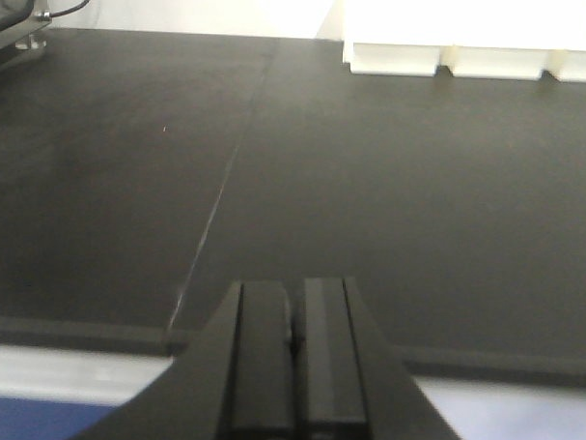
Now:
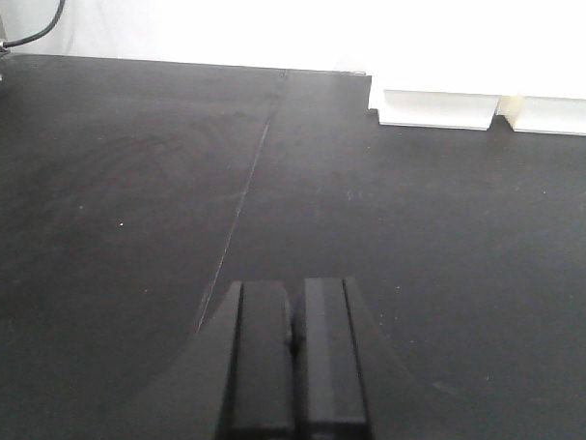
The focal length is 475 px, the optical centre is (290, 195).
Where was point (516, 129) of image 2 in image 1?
[455, 74]
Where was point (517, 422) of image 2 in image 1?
[422, 215]
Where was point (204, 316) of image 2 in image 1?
[228, 172]
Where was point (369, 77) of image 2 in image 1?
[343, 41]
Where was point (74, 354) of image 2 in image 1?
[149, 188]
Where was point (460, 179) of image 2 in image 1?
[408, 105]
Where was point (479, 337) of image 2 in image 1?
[406, 182]
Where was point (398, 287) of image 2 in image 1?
[356, 159]
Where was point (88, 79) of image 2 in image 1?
[116, 44]
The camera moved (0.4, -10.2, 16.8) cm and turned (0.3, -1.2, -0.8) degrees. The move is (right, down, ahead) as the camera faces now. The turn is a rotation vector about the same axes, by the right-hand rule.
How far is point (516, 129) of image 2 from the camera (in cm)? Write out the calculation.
Match in image 1: (455, 74)
Lens distortion: small
Without the rotation = (455, 74) rotated by (-0.3, 1.2, 0.8) degrees = (468, 78)
Shift in y = 78 - 129 = -51 px
Pixels from centre = 78 - 195 = -117 px
Depth = (focal length * move down - pixels from centre * move ahead) / shift = (475 * (-10.2) - (-117) * 16.8) / (-51) = (-4845 - (-1965.6)) / (-51) = -2879.4 / (-51) = 56.5 cm
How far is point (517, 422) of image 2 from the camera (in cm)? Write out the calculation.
Match in image 1: (422, 215)
Lens distortion: small
Without the rotation = (422, 215) rotated by (-0.3, 1.2, 0.8) degrees = (433, 220)
Shift in y = 220 - 422 = -202 px
Pixels from centre = 220 - 195 = 25 px
Depth = (focal length * move down - pixels from centre * move ahead) / shift = (475 * (-10.2) - 25 * 16.8) / (-202) = (-4845 - 420) / (-202) = -5265 / (-202) = 26.1 cm
